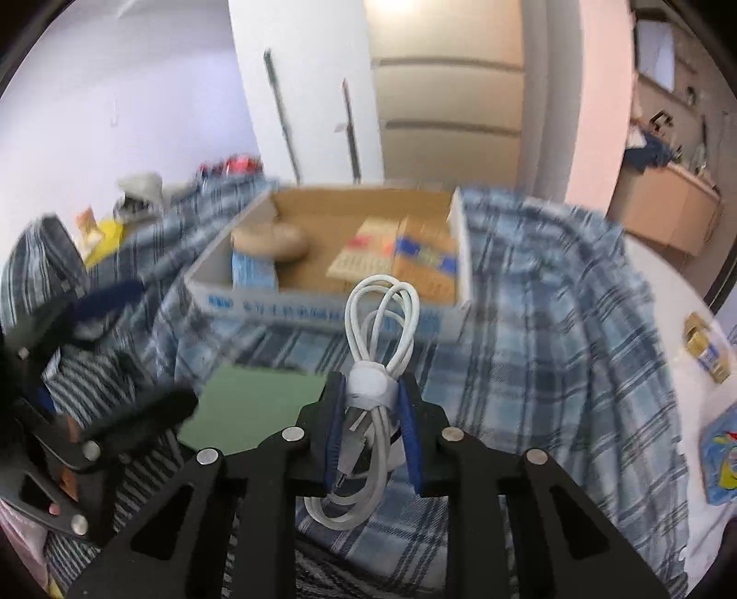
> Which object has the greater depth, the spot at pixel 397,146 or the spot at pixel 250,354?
the spot at pixel 397,146
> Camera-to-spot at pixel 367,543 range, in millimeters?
112 mm
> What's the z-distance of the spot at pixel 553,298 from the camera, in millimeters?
215 mm
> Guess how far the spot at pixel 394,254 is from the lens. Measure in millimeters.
216 mm
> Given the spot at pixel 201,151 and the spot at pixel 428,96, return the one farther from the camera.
the spot at pixel 201,151
